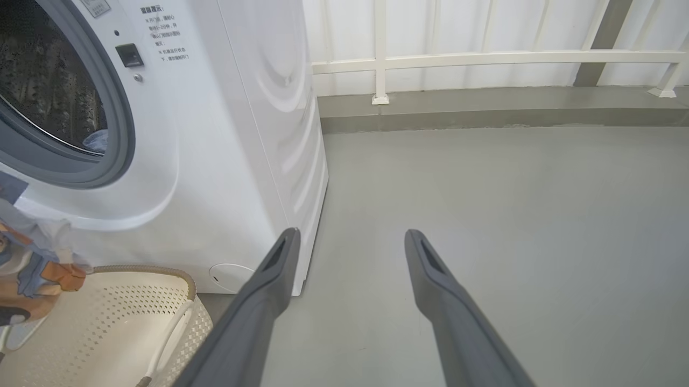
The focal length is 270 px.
From the camera, how far is the white railing seen at (485,56), in mm?
=> 942
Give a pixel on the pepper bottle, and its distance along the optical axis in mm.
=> not in frame
Give the depth of the point at (576,219) relative to the camera. Use mm.
=> 594
Which object, the point at (510,145) or the point at (446,98), has more distance to the camera?
=> point at (446,98)
